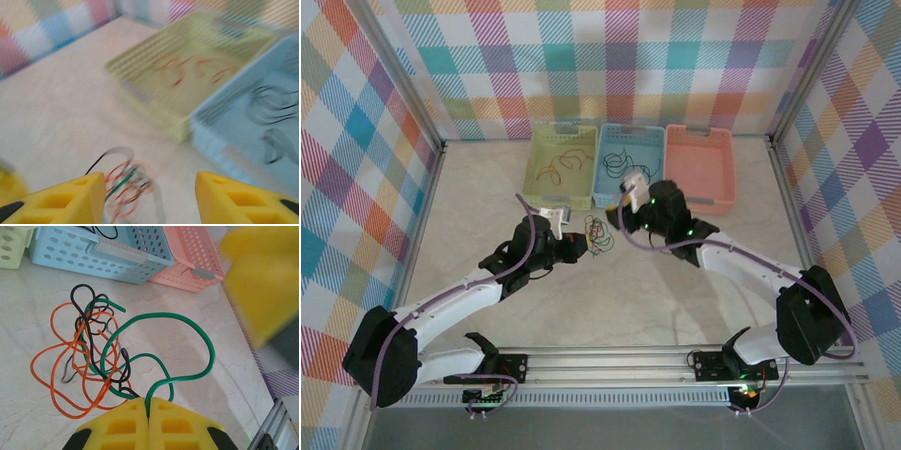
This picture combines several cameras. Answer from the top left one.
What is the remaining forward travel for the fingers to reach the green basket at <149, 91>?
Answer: 0.325 meters
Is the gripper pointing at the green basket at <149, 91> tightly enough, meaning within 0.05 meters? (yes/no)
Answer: no
